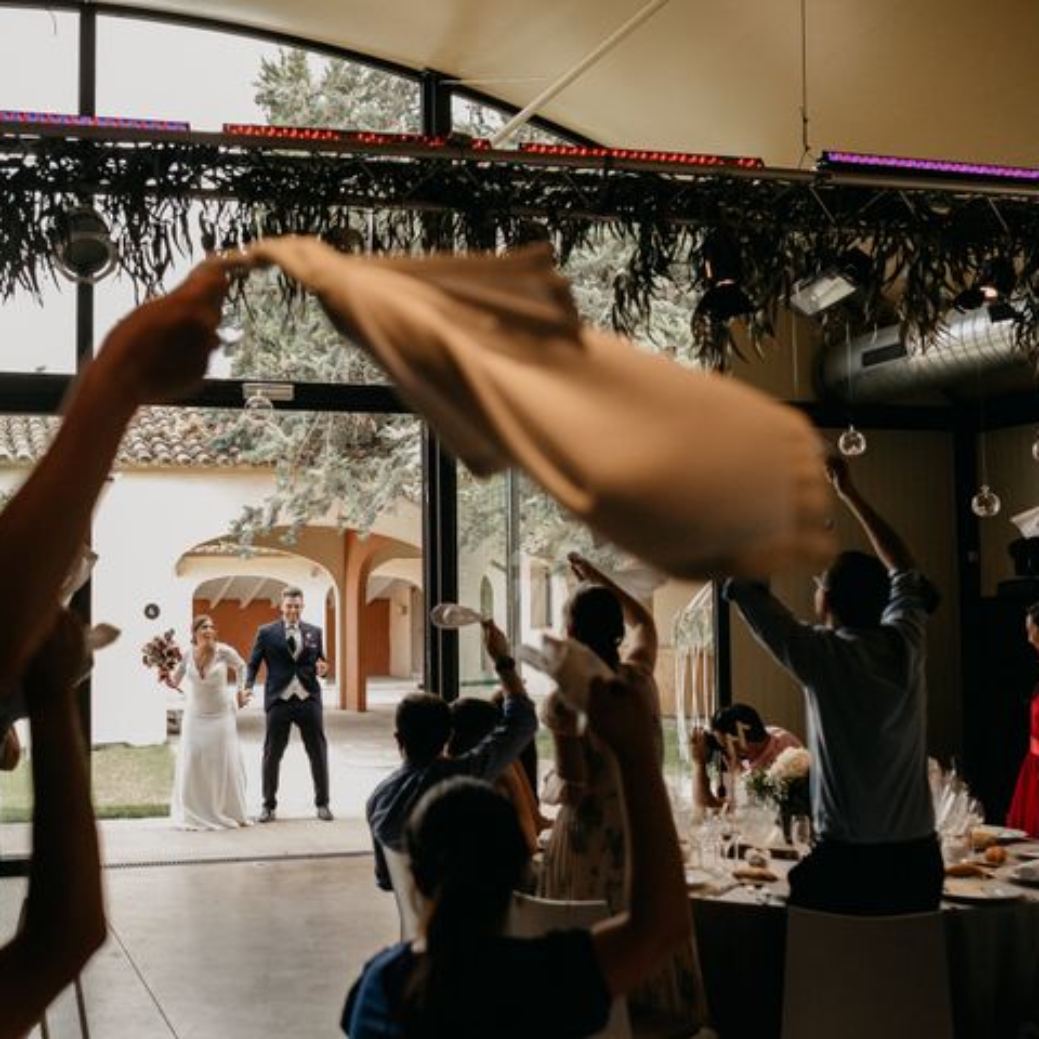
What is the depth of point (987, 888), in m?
3.701
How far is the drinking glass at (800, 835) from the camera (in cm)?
427.0
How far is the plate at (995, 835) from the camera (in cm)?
462.1
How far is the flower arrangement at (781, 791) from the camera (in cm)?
422.7
